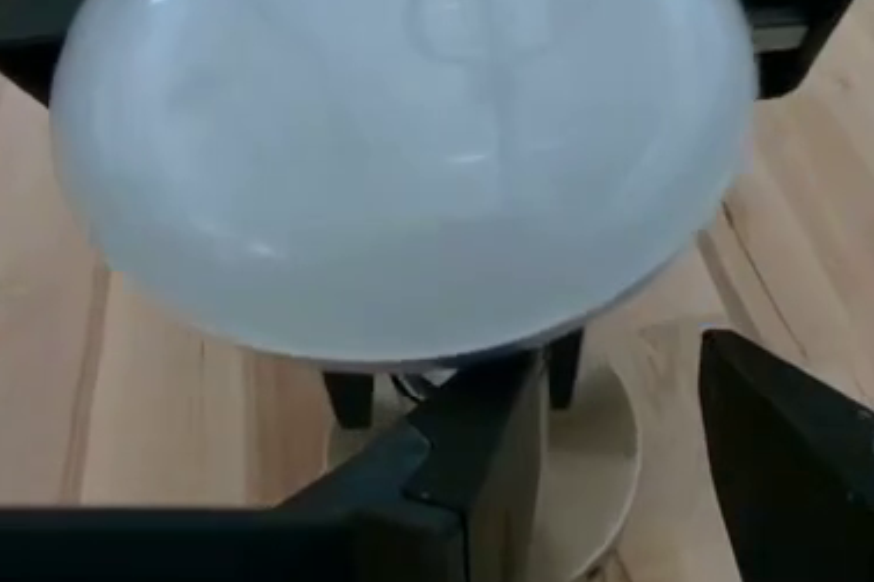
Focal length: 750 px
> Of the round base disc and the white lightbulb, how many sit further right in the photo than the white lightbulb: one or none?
one
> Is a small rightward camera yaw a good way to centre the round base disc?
yes
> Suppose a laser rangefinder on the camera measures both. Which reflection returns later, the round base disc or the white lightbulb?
the round base disc
